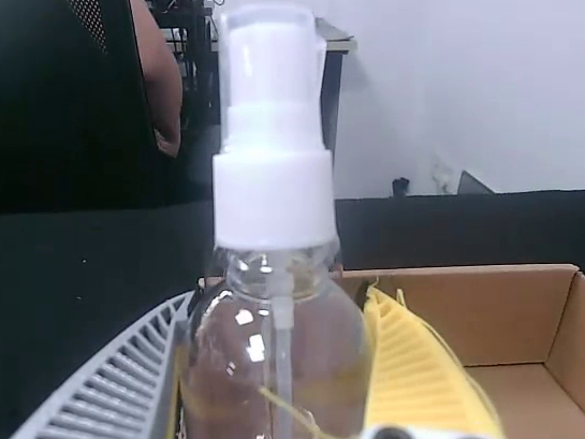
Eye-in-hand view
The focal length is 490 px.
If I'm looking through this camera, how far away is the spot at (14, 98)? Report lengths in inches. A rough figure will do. 20in
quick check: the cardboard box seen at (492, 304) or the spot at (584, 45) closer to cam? the cardboard box seen at (492, 304)
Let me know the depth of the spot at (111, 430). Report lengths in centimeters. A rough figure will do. 8cm
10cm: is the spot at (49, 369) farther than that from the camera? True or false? true
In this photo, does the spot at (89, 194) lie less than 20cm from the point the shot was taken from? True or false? false
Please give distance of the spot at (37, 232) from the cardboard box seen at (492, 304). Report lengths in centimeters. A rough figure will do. 29cm
